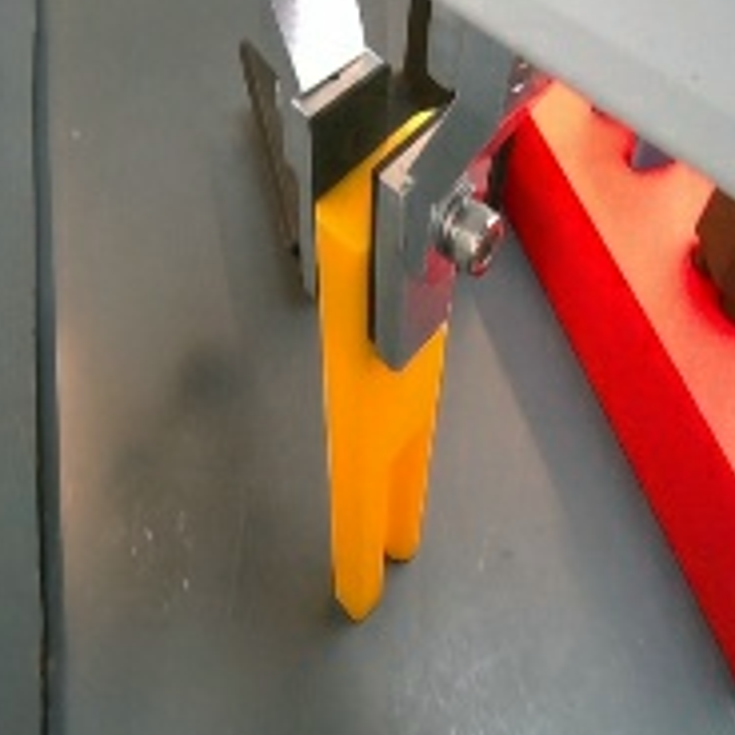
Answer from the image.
**Depth order question: does pixel <253, 237> come after pixel <561, 537> going away from the camera? (yes/no)**
yes

**Does pixel <685, 517> appear deeper in the image than pixel <237, 329>? (yes/no)**
no

**Would you say pixel <693, 189> or pixel <293, 117> is farther from the camera?**
pixel <693, 189>

**Measure how far pixel <685, 517> and pixel <293, 117> are from each other. Answer in cm. A rough figure will do. Say it as you would aloud.**
twenty centimetres

**What's the camera depth reading for pixel <113, 33>, in cm? A rough figure will do. Say it as you would aloud.**
forty-one centimetres

